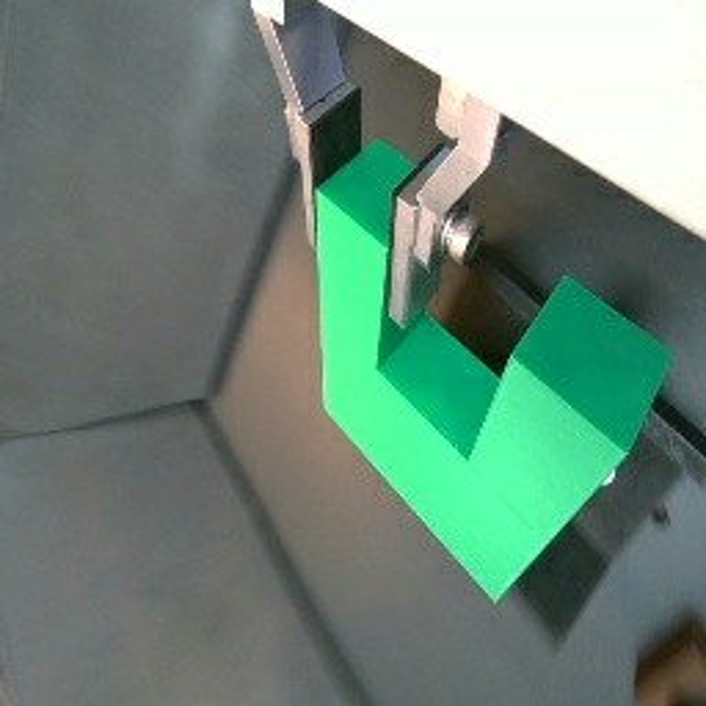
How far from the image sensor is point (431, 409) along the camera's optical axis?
6.17 inches

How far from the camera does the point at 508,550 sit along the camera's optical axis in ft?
0.501

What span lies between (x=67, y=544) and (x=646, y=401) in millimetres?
405

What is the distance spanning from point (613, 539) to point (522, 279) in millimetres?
99

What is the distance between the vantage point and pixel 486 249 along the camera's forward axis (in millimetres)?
234

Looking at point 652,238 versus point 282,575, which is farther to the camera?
point 282,575

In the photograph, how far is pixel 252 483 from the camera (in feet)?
1.178

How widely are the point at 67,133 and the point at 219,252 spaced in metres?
0.121

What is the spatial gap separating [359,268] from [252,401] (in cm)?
23.6

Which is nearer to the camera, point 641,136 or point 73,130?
point 641,136

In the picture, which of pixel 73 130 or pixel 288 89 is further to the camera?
pixel 73 130

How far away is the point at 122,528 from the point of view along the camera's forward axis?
13.93 inches

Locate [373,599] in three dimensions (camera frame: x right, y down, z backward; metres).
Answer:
(0.019, 0.124, -0.286)

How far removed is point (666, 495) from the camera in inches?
7.29

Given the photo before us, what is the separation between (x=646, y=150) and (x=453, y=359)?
4.26 inches

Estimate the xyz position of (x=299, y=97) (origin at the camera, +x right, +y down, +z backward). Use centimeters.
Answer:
(-1.3, -5.6, -12.5)

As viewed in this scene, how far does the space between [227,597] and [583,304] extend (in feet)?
0.985

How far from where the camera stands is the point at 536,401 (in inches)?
4.26

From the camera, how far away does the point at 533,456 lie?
0.391ft

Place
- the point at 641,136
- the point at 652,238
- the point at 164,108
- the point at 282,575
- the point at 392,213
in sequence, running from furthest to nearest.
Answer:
1. the point at 282,575
2. the point at 164,108
3. the point at 652,238
4. the point at 392,213
5. the point at 641,136

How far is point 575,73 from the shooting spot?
0.063m

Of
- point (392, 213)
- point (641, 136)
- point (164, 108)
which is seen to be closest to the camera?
point (641, 136)

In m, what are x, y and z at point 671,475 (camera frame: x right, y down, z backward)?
(0.140, 0.040, -0.183)
